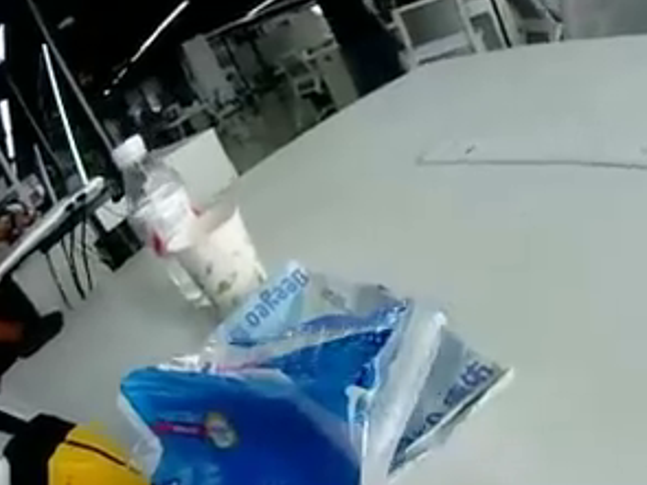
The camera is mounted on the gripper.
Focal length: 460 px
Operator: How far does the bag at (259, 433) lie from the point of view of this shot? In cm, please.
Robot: Approximately 15.5 cm
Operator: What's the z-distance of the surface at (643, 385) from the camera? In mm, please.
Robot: Approximately 163 mm
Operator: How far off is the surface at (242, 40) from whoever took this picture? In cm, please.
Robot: Approximately 516.1 cm
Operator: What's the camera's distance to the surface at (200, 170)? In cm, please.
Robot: Approximately 215.0 cm
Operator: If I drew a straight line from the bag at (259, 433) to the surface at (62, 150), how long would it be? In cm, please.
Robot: Approximately 74.9 cm
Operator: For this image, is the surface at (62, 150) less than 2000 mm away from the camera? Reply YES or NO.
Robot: YES
